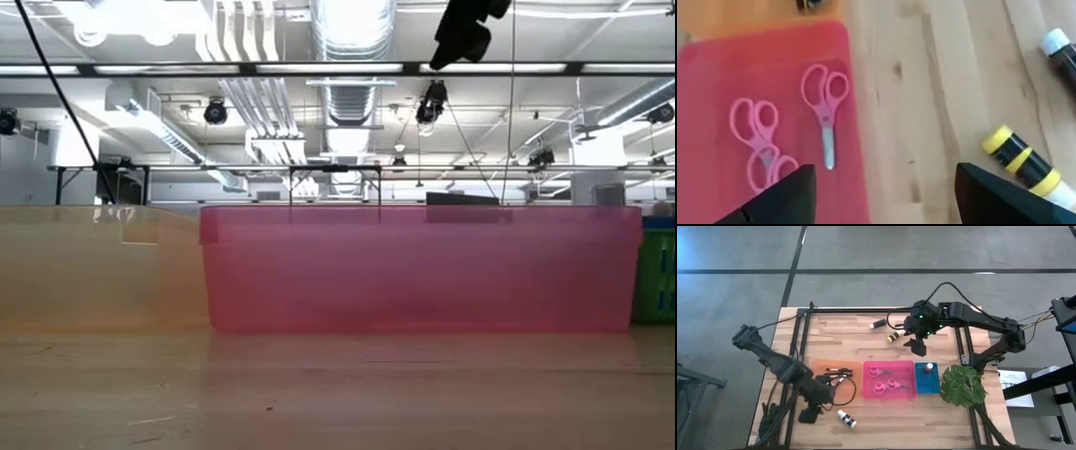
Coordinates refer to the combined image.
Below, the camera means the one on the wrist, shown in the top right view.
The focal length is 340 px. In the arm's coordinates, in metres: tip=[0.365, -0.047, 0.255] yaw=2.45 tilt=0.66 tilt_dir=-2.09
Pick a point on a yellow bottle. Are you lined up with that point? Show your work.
Yellow bottle: pixel (1026, 165)
Going straight down, the gripper lands at: (904, 211)
Offset right in the picture ≈ 0.122 m
Offset up in the picture ≈ 0.043 m
Picture right, in the arm's axes = (cos(yaw), sin(yaw)) = (cos(2.45), sin(2.45)) = (-0.770, 0.638)
Picture up, in the arm's axes = (-sin(yaw), cos(yaw)) = (-0.638, -0.770)
Move = offset right · picture right + offset up · picture up = 0.122 · (-0.770, 0.638) + 0.043 · (-0.638, -0.770) = (-0.121, 0.045) m
Goal = tip + move = (0.365, -0.047) + (-0.121, 0.045) = (0.244, -0.002) m
Distance to move = √((-0.121)² + 0.045²) = 0.129 m
Lined up (within 0.02 m)? 0.129 ≥ 0.02, so no
